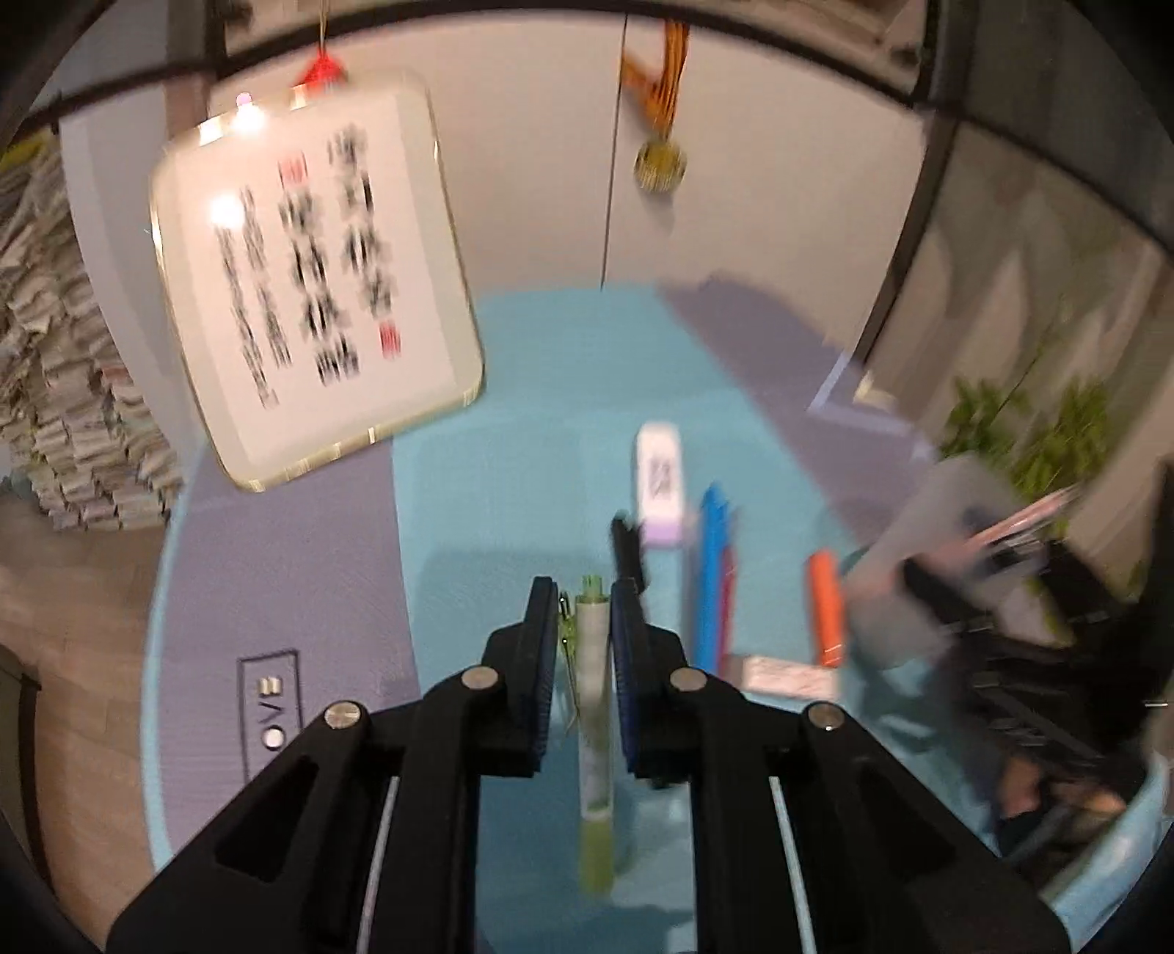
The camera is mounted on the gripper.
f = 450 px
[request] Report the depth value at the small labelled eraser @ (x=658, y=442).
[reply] 10.2 inches from the camera.
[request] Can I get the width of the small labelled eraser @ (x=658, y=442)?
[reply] My estimate is 1.0 inches.
